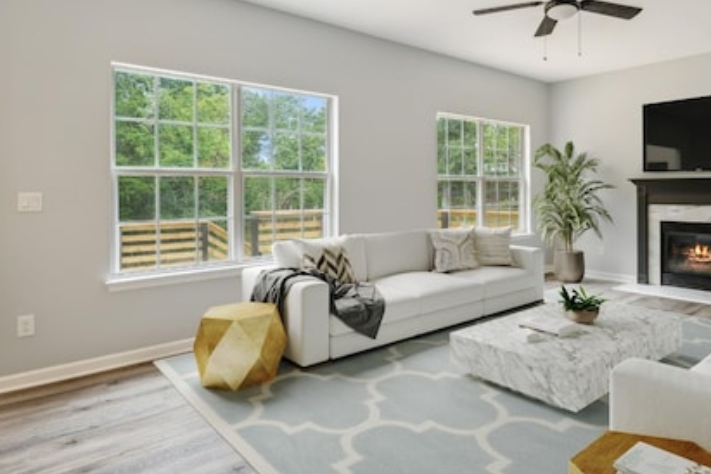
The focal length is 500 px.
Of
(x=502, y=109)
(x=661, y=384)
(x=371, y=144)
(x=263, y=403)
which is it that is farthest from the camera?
(x=502, y=109)

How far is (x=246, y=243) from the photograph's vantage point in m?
4.38

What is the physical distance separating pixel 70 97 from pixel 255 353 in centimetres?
211

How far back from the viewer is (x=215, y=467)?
2380 millimetres

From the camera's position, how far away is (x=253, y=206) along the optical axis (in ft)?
14.4

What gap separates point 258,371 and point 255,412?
15.0 inches

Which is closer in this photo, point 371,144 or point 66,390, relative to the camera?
point 66,390

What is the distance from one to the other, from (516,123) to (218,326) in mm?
4878

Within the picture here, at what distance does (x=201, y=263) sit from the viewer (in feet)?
13.7

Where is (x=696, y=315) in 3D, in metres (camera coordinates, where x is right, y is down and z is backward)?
(3.19, 0.74, -4.31)

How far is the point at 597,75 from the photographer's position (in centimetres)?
612

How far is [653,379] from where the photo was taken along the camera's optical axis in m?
1.44

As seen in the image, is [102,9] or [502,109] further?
[502,109]

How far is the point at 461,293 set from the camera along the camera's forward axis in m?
4.12

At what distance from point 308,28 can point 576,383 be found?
3.68 m

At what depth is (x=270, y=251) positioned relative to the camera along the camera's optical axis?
4511 millimetres

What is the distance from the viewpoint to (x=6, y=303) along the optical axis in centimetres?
343

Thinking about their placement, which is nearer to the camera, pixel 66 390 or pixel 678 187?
pixel 66 390

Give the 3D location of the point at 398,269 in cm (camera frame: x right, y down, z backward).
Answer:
(41, 28, -450)

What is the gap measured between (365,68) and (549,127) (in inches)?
130

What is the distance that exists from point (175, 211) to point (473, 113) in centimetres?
361

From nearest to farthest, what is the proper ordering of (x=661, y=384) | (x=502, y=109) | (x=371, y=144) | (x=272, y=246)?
(x=661, y=384), (x=272, y=246), (x=371, y=144), (x=502, y=109)

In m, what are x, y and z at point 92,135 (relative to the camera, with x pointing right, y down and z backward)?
(-1.77, -0.71, -3.63)
